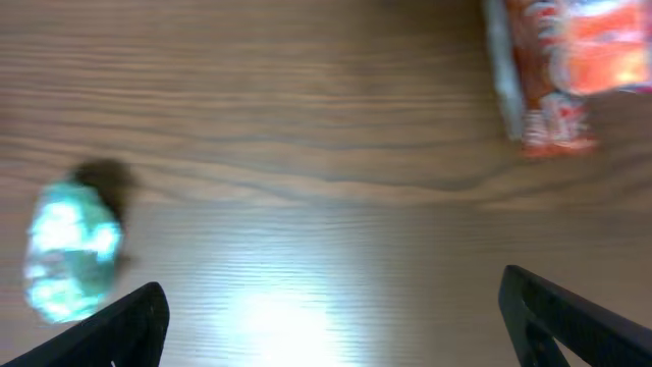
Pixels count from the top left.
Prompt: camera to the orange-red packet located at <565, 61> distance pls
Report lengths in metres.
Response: 0.216 m

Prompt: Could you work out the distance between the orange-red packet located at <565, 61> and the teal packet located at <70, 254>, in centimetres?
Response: 37.8 cm

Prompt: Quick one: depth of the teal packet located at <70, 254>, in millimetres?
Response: 249 mm

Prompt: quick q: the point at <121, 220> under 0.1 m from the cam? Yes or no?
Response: No

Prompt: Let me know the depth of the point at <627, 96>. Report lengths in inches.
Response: 9.9 in

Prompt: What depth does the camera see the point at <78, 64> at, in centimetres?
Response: 26.3 cm

